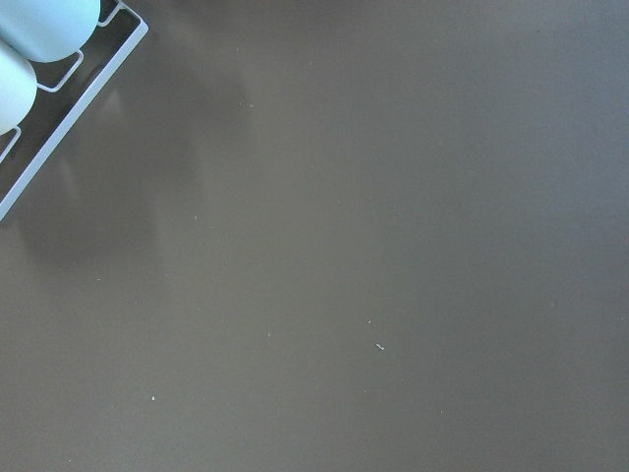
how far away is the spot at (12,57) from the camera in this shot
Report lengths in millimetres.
around 307mm
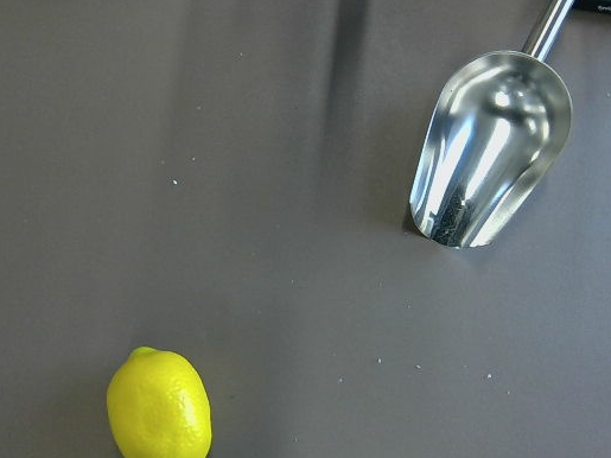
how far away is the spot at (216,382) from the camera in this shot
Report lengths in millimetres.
around 406mm
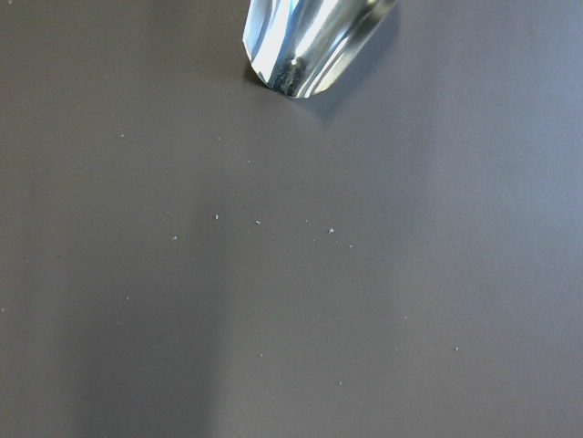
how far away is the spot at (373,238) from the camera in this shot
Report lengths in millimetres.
around 304mm
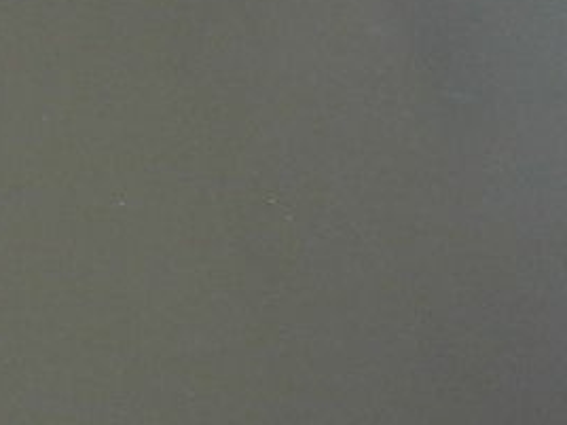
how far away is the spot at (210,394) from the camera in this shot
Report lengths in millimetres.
around 316mm
